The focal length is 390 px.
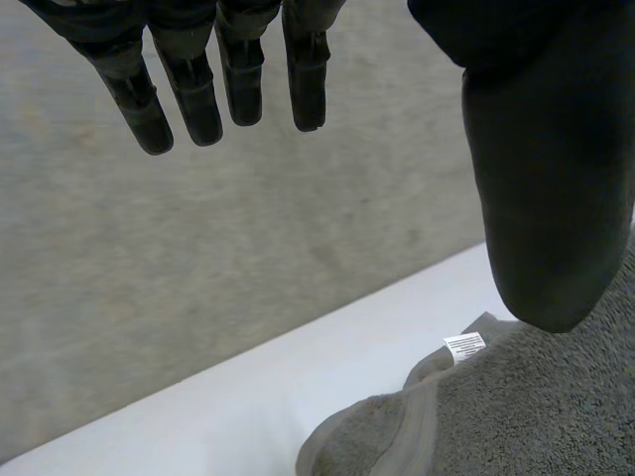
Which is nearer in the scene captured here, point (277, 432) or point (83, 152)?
point (277, 432)

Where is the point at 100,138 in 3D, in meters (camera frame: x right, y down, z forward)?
(-0.314, -0.149, 0.557)

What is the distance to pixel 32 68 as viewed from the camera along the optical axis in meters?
0.522

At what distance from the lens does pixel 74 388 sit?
585mm

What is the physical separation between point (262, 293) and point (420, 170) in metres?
0.371

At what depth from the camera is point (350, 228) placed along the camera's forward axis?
0.703 m

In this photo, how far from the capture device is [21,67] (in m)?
0.517

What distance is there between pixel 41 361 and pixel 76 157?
30.4cm

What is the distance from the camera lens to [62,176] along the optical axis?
548mm

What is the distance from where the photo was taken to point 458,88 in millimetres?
746

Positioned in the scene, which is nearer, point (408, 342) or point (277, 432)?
point (277, 432)

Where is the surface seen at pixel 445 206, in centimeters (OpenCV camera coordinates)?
(25.1, -6.8, 76.5)

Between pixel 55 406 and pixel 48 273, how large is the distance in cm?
20.3

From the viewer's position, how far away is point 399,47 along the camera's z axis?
2.274 feet

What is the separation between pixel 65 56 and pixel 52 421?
0.532 meters

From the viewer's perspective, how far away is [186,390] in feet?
1.967

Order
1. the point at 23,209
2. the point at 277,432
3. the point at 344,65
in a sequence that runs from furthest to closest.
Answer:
the point at 344,65
the point at 23,209
the point at 277,432

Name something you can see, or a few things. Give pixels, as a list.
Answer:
- small white label [465, 344]
